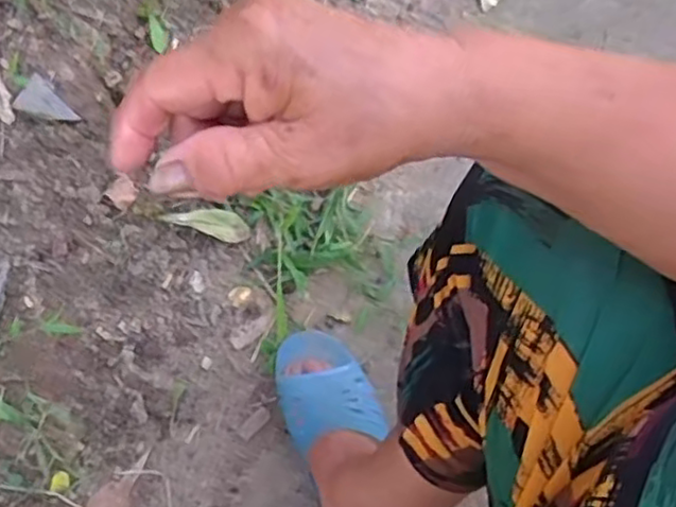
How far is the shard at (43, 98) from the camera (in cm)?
62.3
